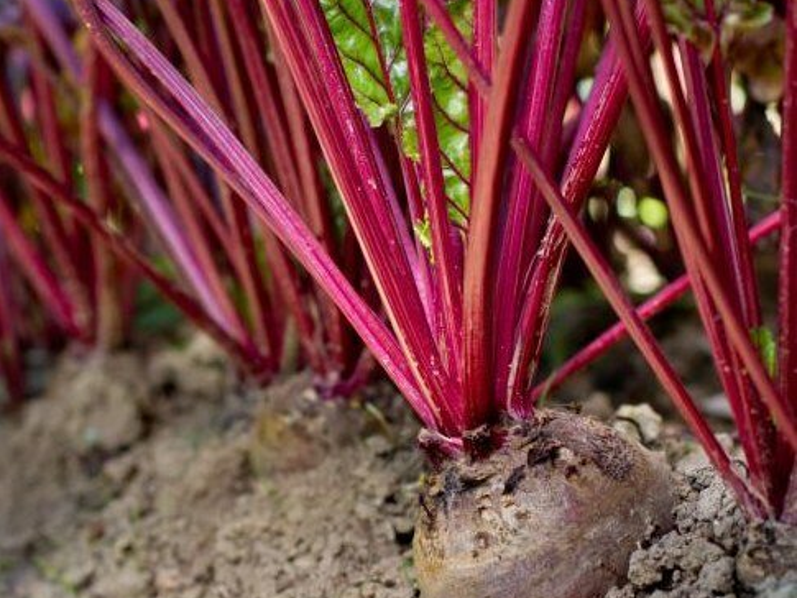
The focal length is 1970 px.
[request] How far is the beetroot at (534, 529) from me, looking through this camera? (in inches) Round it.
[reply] About 22 in
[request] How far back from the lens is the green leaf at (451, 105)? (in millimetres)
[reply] About 586 mm
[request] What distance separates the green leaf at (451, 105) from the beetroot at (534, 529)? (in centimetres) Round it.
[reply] About 13 cm
